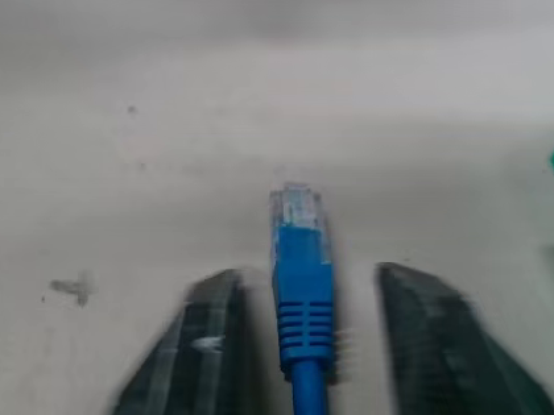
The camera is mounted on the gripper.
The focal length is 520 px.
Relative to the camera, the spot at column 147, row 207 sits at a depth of 11.9 cm.
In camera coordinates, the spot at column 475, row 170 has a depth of 13.3 cm.
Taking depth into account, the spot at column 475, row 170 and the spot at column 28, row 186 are 10.8 cm apart.
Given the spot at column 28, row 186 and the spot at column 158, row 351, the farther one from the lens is the spot at column 28, row 186.
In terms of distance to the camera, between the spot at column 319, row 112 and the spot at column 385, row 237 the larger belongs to the spot at column 319, row 112.
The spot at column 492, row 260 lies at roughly 11.8 cm from the camera.
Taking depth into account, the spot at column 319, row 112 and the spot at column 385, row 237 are 4.2 cm apart.
